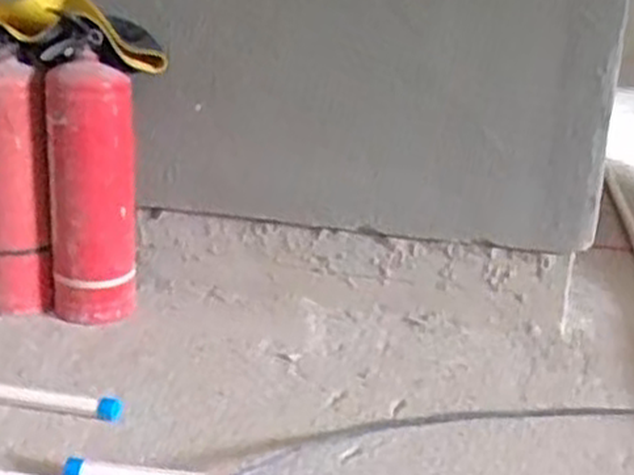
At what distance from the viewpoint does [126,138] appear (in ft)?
4.49

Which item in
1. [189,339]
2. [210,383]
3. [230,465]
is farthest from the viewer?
[189,339]

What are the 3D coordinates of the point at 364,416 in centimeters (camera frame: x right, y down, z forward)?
(6.4, 24.2, 120.7)

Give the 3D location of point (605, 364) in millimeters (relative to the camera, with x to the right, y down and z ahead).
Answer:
(452, 198, 1390)

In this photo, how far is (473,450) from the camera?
1.12 meters

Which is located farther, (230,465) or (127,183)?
(127,183)

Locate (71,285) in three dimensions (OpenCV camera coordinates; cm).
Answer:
(-38.6, 7.5, 141.6)

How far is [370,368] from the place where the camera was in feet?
4.39

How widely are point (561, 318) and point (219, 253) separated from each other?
23.00 inches

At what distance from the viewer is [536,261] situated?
4.726 feet

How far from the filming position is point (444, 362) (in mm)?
1377

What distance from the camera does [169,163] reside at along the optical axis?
1485 millimetres

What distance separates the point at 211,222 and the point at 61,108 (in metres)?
0.33

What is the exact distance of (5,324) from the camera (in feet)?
4.68

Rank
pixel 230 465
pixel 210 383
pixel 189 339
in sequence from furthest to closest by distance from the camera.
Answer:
pixel 189 339, pixel 210 383, pixel 230 465

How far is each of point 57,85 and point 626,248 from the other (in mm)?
1274

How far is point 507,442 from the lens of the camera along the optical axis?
3.729 ft

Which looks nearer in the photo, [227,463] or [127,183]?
[227,463]

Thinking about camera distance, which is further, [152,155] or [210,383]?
[152,155]

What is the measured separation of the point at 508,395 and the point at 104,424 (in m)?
0.56

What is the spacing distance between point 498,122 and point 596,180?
0.699 feet

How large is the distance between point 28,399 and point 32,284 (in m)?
0.30

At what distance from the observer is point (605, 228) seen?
6.719 feet
